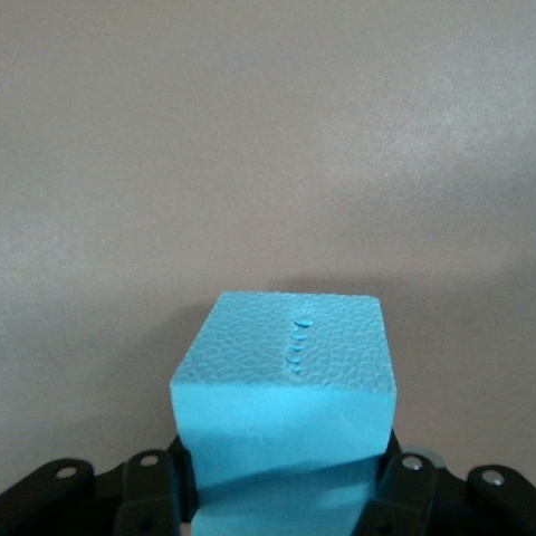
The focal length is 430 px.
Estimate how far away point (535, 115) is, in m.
0.20
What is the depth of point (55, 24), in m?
0.18
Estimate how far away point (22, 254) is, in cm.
18.4
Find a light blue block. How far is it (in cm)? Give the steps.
Position in the image: (283, 385)
Edge pixels: (173, 407), (388, 351)
Apparent span = sqrt((388 - 173)^2 + (407 - 351)^2) = 222 px
Real span ≈ 6.1 cm
Depth = focal length * real span / apparent span = 430 * 6.1 / 222 = 11.8 cm
